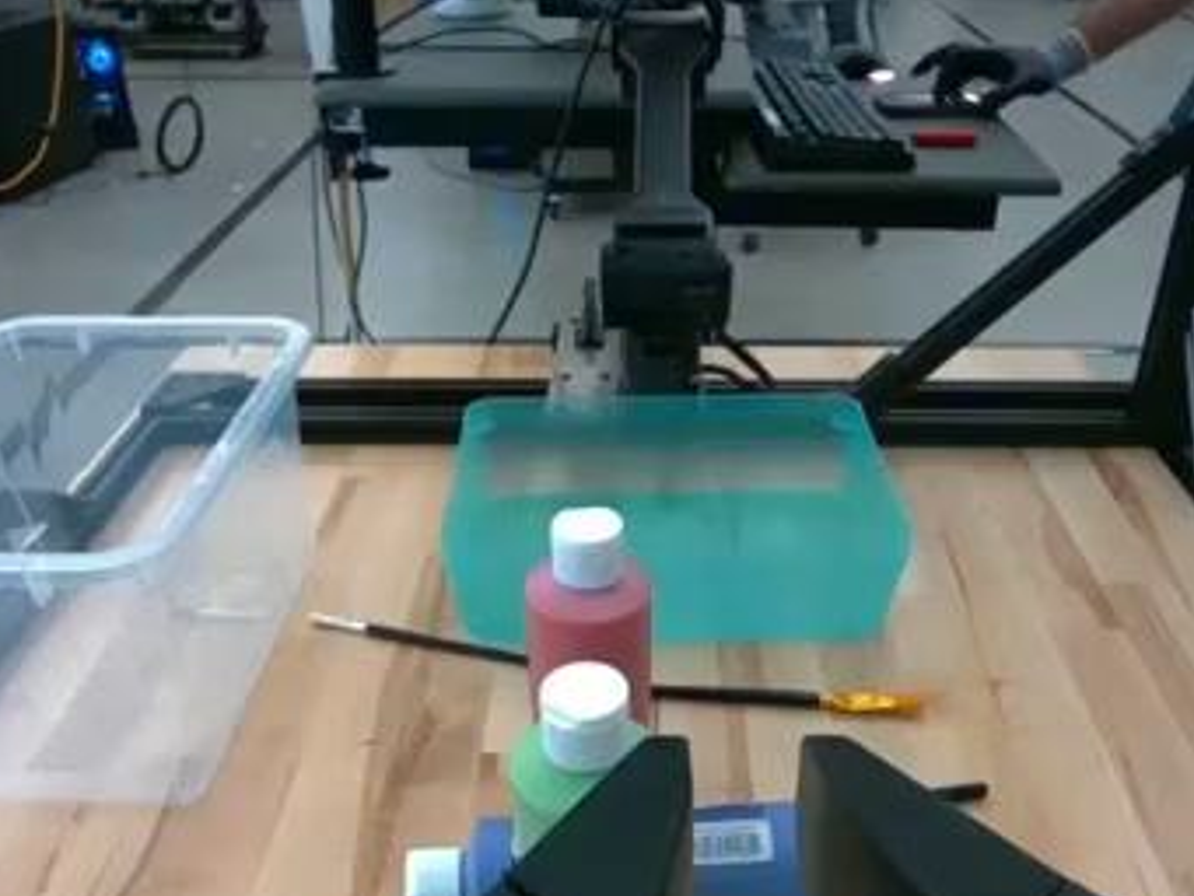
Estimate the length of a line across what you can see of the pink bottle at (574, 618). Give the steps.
Physical span ≈ 4.6 cm
Edge pixels: (526, 620), (648, 616)
Span in pixels = √((648 - 526)² + (620 - 616)²) = 122 px
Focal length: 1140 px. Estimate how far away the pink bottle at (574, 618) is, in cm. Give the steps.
Distance = focal length × physical span / span in pixels = 1140 × 4.6 / 122 = 43.0 cm
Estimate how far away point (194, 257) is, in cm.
368.3
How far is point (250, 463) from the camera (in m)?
0.558
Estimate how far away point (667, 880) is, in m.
0.077
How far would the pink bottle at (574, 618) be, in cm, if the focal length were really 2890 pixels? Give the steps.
Distance = focal length × physical span / span in pixels = 2890 × 4.6 / 122 = 109.0 cm
